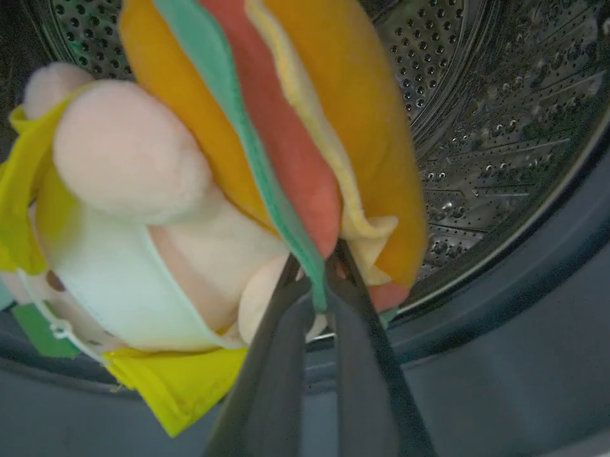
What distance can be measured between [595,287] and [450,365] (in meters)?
0.069

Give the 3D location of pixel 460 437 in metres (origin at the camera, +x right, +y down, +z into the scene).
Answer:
(0.062, 0.085, 0.121)

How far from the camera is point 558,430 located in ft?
0.330

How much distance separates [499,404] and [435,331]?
0.044 metres

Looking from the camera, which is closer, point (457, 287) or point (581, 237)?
point (581, 237)

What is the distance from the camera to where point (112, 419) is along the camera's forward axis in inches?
6.15

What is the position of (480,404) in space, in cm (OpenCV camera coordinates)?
(7.2, 7.3, 12.3)

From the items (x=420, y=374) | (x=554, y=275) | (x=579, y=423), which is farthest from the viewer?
(x=420, y=374)

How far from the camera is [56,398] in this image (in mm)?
153

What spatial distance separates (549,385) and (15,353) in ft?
0.773

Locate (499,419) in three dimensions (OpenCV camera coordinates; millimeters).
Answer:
(75, 74, 115)

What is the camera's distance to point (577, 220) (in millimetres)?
113

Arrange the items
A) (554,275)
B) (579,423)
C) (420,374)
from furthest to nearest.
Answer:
(420,374)
(554,275)
(579,423)

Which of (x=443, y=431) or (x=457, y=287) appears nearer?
(x=443, y=431)

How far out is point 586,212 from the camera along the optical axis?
0.110 m

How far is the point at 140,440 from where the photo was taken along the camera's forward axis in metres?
0.153

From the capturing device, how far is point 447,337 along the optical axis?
151 millimetres

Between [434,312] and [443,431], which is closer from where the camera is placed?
[443,431]

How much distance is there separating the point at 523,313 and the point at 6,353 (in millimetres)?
239

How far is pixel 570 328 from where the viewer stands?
107 millimetres

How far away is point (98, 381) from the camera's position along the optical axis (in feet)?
0.556
